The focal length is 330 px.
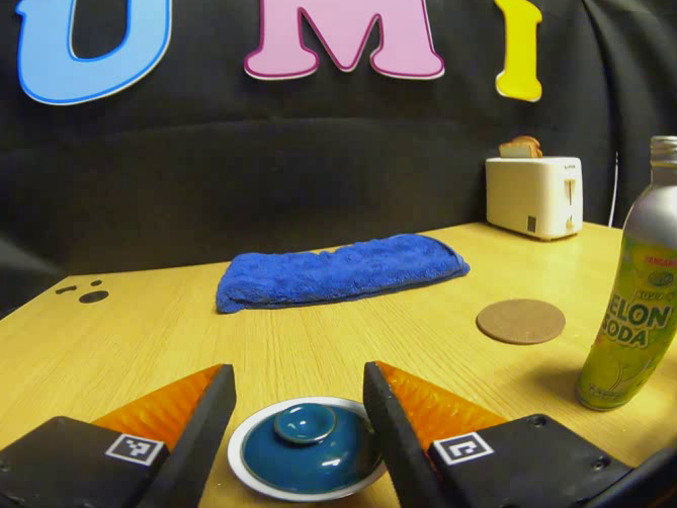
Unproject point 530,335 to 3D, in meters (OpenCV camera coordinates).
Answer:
(0.176, 0.089, 0.248)

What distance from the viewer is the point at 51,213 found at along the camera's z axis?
1.253 ft

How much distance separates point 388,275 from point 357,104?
0.31m

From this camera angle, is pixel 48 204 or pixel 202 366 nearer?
pixel 202 366

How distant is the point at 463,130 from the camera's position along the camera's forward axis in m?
0.55

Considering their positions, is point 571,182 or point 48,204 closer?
point 48,204

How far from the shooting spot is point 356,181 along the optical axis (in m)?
0.53

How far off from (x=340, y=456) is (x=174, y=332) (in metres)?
0.28

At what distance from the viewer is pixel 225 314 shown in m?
0.36

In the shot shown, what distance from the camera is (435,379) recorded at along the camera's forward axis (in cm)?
22.1

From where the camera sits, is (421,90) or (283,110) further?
(421,90)

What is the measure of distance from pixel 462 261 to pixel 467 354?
0.19 metres

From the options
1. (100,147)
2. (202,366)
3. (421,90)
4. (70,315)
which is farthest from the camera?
(421,90)

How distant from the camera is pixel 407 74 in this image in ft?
1.51

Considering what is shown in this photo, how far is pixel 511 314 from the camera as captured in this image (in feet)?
0.96

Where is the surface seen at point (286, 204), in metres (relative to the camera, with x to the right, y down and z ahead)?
(-0.085, -0.091, 0.516)

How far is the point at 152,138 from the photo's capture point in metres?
0.39

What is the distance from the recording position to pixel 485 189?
0.63 meters

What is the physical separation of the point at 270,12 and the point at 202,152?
11.06 inches

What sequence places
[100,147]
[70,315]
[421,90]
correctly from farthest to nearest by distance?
[421,90] → [100,147] → [70,315]

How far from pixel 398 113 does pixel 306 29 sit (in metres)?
0.23

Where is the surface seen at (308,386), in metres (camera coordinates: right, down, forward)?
(-0.020, 0.117, 0.230)

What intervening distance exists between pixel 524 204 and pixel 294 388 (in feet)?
1.75
